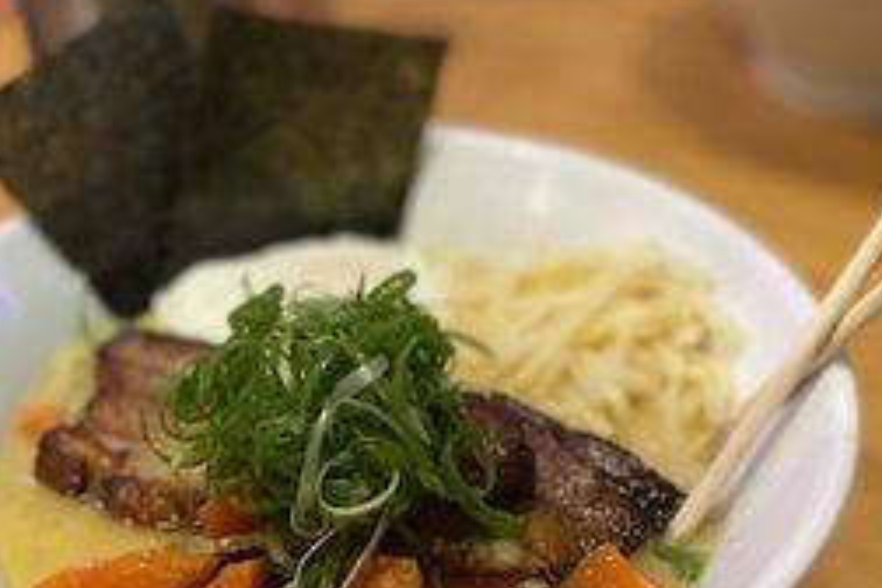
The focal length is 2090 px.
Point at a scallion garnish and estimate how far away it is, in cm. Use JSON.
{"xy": [334, 432], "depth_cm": 43.4}
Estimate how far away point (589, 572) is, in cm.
44.4
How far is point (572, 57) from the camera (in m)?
0.770
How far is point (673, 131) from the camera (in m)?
0.713
